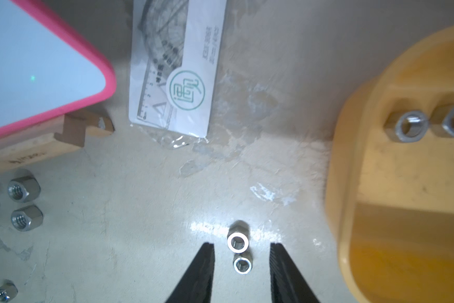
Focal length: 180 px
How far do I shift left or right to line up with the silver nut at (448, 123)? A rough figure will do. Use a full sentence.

The lateral offset of the silver nut at (448, 123) from the gripper fingertips is 0.16 metres right.

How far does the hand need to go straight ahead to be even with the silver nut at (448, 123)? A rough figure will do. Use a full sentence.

For the fingertips to be even with the silver nut at (448, 123), the arm must advance 0.07 metres.

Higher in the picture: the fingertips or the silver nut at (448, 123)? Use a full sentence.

In the picture, the silver nut at (448, 123) appears higher than the fingertips.

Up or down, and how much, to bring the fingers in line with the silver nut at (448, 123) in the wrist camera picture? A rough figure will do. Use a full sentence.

The gripper-frame vertical offset from the gripper line to the silver nut at (448, 123) comes out to 0.05 metres up.

